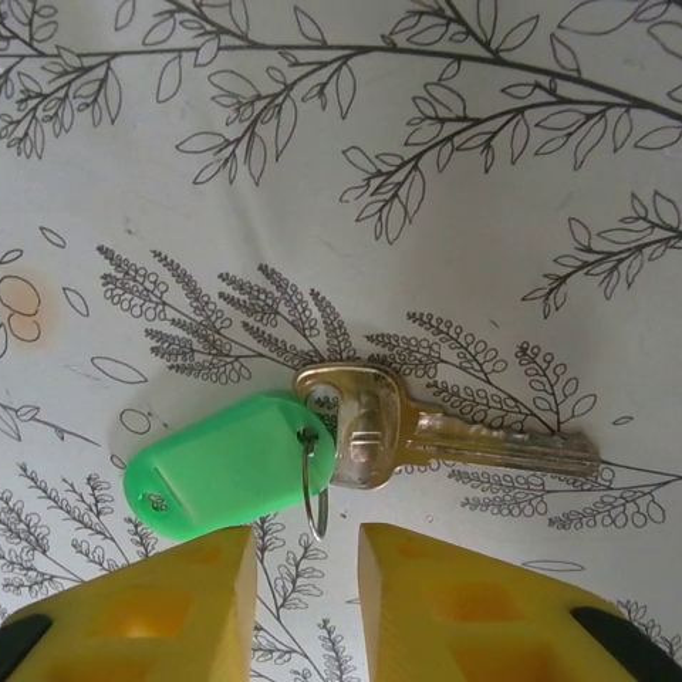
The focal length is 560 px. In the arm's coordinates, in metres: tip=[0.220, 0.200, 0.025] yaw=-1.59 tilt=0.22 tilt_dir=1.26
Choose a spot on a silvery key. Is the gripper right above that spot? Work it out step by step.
Silvery key: pixel (411, 434)
Going straight down, the gripper lands at: (321, 500)
Error right in the image ~ 0.016 m
Error up in the image ~ 0.015 m
Image right, in the arm's axes = (cos(yaw), sin(yaw)) = (cos(-1.59), sin(-1.59)) = (-0.019, -1.000)
Image up, in the arm's axes = (-sin(yaw), cos(yaw)) = (1.000, -0.019)
Move = error right * image right + error up * image up = 0.016 * (-0.019, -1.000) + 0.015 * (1.000, -0.019) = (0.015, -0.016) m
Target = tip + move = (0.220, 0.200) + (0.015, -0.016) = (0.235, 0.184) m
Distance to move = sqrt(0.015**2 + (-0.016)**2) = 0.022 m
Lined up (within 0.02 m)? 0.022 >= 0.02, so no
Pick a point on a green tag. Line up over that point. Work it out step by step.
Green tag: pixel (233, 471)
Going straight down, the gripper lands at: (321, 500)
Error right in the image ~ -0.017 m
Error up in the image ~ 0.006 m
Image right, in the arm's axes = (cos(yaw), sin(yaw)) = (cos(-1.59), sin(-1.59)) = (-0.019, -1.000)
Image up, in the arm's axes = (-sin(yaw), cos(yaw)) = (1.000, -0.019)
Move = error right * image right + error up * image up = -0.017 * (-0.019, -1.000) + 0.006 * (1.000, -0.019) = (0.006, 0.017) m
Target = tip + move = (0.220, 0.200) + (0.006, 0.017) = (0.226, 0.217) m
Distance to move = sqrt(0.006**2 + 0.017**2) = 0.018 m
Lined up before moving (within 0.02 m)? 0.018 < 0.02, so yes
